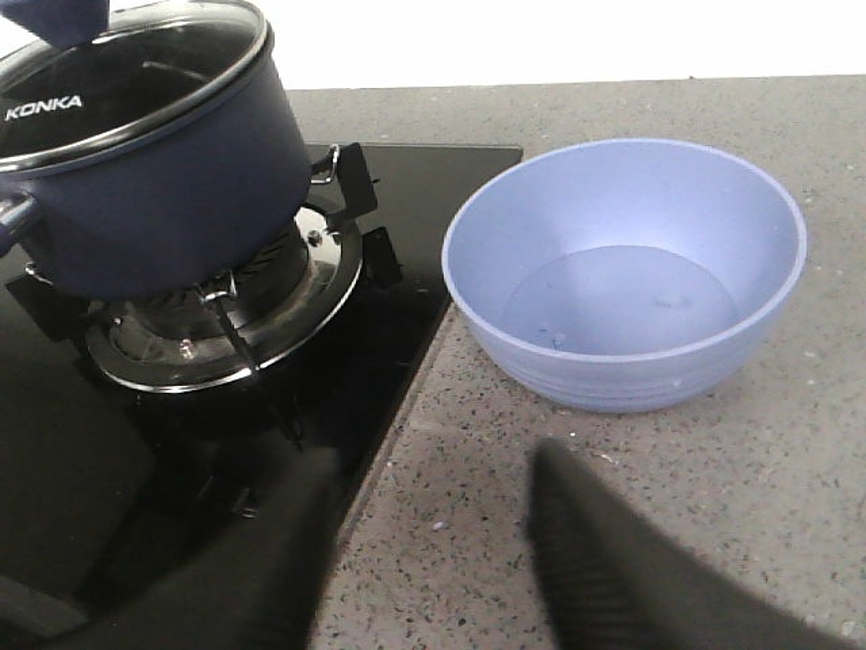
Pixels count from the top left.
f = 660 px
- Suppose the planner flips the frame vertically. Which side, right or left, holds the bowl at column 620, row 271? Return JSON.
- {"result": "right"}
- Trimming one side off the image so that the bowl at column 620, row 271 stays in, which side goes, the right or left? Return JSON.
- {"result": "left"}
